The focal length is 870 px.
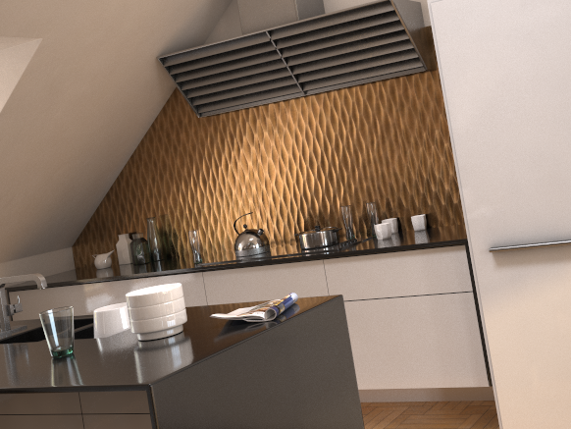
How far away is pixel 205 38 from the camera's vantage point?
17.3 feet

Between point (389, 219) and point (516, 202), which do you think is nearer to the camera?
point (516, 202)

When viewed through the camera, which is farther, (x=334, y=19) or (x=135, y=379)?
(x=334, y=19)

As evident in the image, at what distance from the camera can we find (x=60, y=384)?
7.95ft

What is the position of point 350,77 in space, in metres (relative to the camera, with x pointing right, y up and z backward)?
(0.36, 0.75, -4.72)

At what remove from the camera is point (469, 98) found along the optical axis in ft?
12.0

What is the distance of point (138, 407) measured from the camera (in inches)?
108

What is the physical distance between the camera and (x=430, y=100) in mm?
4572

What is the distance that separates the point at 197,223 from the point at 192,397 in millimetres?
3205

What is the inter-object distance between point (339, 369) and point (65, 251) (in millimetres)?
3505

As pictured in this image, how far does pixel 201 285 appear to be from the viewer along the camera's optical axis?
4.79m

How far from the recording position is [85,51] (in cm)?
458

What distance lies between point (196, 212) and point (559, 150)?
2642mm

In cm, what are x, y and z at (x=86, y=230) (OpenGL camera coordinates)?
(-133, -10, -602)

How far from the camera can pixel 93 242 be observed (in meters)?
6.00

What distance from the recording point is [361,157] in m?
4.84

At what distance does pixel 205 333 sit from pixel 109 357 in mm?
298

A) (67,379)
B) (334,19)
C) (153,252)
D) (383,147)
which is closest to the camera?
(67,379)

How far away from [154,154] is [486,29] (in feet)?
8.83

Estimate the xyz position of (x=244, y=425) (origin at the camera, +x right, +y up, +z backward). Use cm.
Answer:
(-11, -58, -253)

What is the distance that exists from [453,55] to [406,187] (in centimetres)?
119

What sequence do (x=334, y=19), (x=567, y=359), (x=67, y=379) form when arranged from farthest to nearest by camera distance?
(x=334, y=19) > (x=567, y=359) > (x=67, y=379)

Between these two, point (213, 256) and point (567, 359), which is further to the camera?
point (213, 256)
